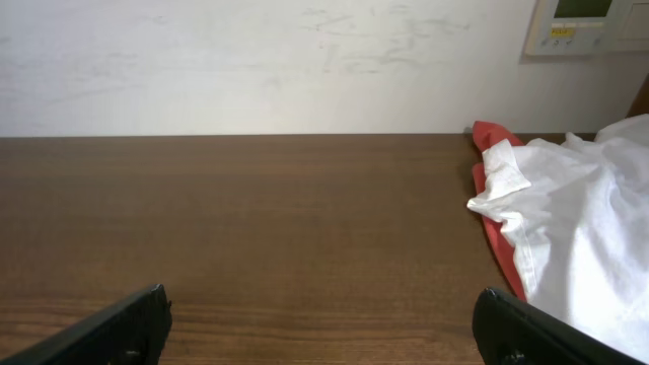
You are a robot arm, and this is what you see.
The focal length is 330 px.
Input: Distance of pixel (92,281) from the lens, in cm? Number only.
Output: 32.0
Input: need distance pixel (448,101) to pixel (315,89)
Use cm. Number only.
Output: 24.2
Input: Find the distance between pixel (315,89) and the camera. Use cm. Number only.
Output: 58.5
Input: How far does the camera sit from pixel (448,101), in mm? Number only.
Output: 595
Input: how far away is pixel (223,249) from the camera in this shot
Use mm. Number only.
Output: 355
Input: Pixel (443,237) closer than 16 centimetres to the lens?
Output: No.
